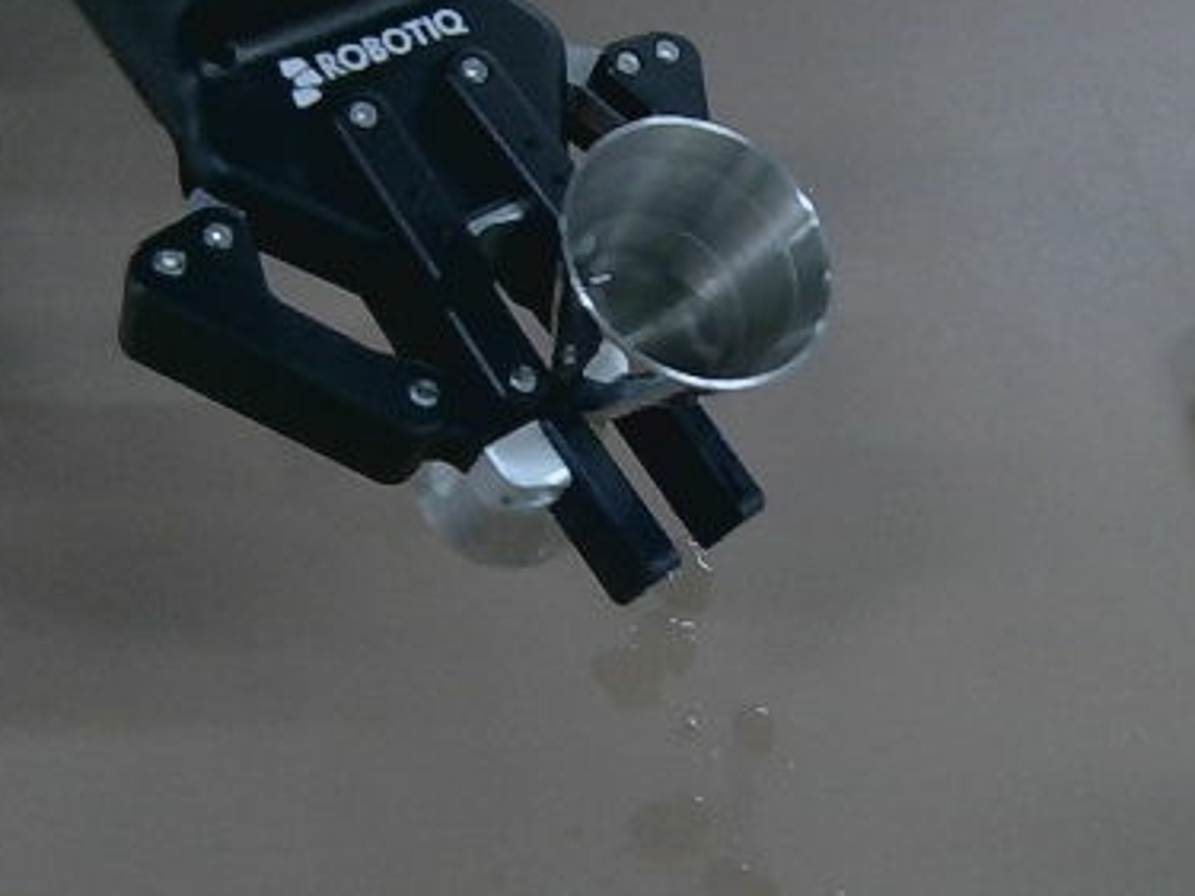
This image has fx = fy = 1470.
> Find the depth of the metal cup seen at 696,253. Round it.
From the viewpoint of this photo, the metal cup seen at 696,253 is 0.27 metres away.
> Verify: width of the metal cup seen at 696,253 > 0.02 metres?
yes
